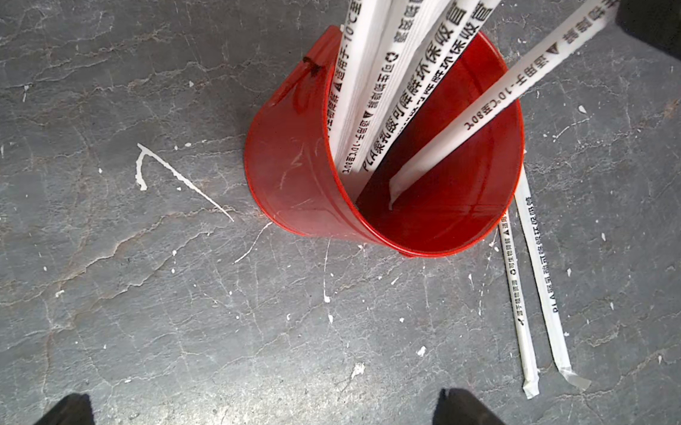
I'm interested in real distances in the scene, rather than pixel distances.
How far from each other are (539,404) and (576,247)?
0.124 meters

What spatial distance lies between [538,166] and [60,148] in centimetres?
35.0

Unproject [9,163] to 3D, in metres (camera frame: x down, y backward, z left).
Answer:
(-0.024, -0.180, 0.172)

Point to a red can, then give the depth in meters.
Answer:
[315, 185], 0.168 meters

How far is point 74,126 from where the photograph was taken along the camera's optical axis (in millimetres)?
195

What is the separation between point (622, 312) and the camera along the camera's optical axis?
1.344 ft

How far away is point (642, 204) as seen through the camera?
426 millimetres

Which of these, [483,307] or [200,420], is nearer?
[200,420]

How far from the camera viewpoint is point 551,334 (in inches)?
14.42

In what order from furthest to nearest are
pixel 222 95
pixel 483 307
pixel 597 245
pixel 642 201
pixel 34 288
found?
1. pixel 642 201
2. pixel 597 245
3. pixel 483 307
4. pixel 222 95
5. pixel 34 288

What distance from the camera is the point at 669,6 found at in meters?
0.126

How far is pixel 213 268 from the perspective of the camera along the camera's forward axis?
233mm

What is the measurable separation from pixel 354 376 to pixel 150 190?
0.573 feet

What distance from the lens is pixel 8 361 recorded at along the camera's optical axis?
0.595 ft

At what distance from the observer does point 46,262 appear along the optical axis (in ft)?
0.621

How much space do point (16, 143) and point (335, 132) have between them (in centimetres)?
16.7

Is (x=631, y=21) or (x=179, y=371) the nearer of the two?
(x=631, y=21)

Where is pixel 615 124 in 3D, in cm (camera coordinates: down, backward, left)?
(-7.5, -40.9, -23.9)
